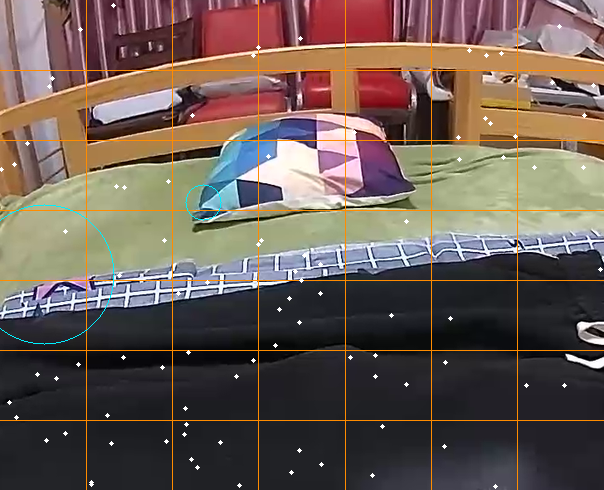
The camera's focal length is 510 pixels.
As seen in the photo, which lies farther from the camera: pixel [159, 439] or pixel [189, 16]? Pixel [189, 16], I'd say.
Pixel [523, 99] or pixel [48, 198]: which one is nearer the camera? Pixel [48, 198].
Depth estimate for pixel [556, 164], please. Looks like 103.3 cm.
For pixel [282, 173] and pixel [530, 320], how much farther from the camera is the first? 39.4 cm farther.
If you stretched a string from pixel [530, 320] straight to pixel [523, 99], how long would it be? I get 149.1 cm.
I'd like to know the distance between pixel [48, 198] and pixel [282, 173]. Looks like 62.1 cm.
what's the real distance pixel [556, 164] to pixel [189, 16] 188.8 cm
